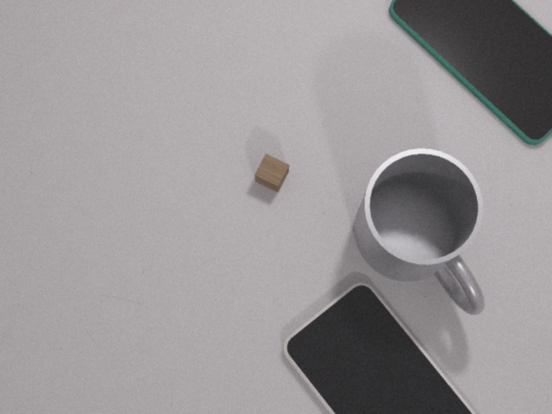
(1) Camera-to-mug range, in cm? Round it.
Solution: 64 cm
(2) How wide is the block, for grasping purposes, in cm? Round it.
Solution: 2 cm
